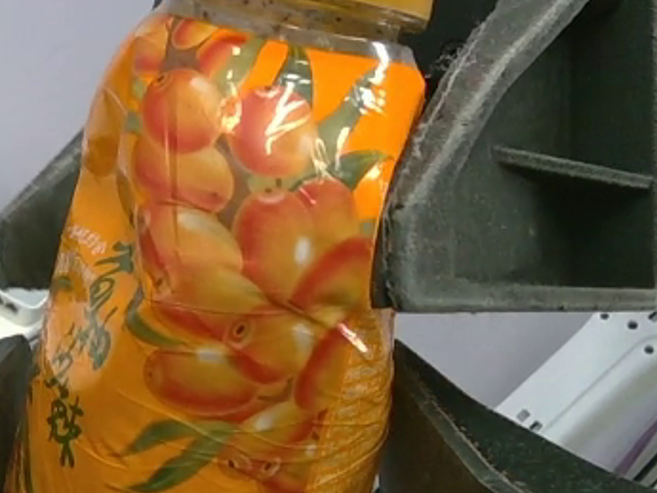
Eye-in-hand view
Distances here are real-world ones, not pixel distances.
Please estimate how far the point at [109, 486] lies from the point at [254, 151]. 4.8 centimetres
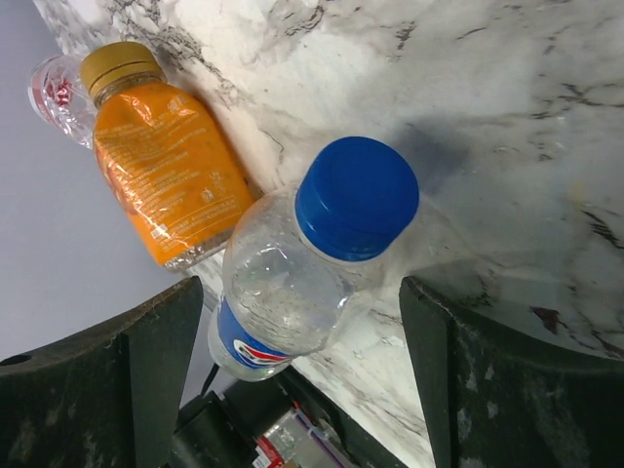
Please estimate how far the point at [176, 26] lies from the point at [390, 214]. 15.6 centimetres
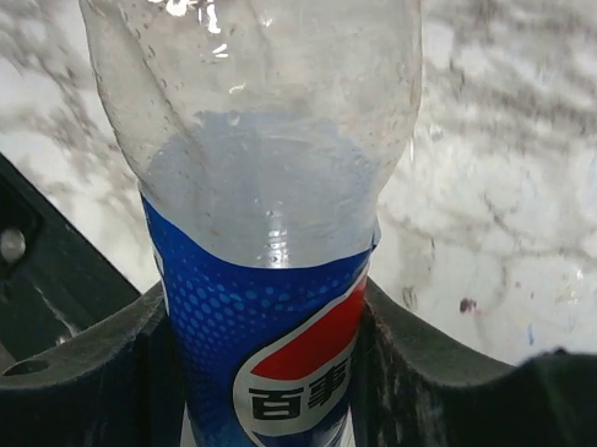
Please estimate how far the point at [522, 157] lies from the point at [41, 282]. 38.3 centimetres
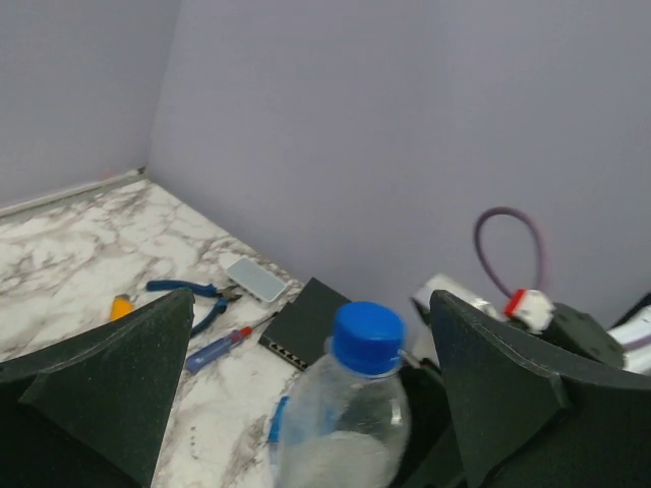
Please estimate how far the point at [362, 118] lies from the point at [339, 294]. 33.4 centimetres
